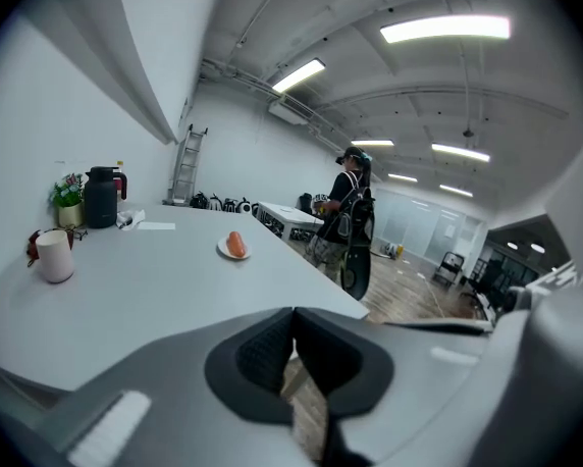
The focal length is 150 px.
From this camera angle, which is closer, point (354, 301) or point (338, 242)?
point (354, 301)

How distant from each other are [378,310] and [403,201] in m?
4.92

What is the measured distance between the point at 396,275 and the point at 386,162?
488.8 centimetres

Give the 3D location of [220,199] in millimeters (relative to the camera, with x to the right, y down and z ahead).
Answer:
(-1671, -807, 3380)

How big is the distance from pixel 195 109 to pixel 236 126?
1.02 metres

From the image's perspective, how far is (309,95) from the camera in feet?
9.42

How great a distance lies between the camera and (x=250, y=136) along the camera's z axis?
3.27 metres

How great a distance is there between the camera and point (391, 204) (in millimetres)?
5055

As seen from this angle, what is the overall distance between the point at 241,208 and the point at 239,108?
240.1 centimetres

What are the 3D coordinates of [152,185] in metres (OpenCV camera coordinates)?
(-1.813, -0.630, 1.537)

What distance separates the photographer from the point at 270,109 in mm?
3140

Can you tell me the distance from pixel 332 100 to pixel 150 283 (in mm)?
4338

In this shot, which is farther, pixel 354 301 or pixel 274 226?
pixel 274 226

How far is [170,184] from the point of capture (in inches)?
103.26

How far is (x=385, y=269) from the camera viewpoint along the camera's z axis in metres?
2.91

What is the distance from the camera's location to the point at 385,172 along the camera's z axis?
5427 mm

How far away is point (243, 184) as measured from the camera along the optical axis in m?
3.56

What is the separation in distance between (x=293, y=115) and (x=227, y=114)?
1565 millimetres

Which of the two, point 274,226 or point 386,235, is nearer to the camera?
point 274,226

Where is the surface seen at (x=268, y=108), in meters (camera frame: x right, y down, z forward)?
(-0.569, -3.162, 3.216)

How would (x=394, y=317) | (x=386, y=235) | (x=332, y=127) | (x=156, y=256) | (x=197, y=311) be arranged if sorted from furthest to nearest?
(x=386, y=235) → (x=332, y=127) → (x=394, y=317) → (x=156, y=256) → (x=197, y=311)

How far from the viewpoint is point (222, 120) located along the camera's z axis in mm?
2806

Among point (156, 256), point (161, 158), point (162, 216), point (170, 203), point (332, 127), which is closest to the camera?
point (156, 256)
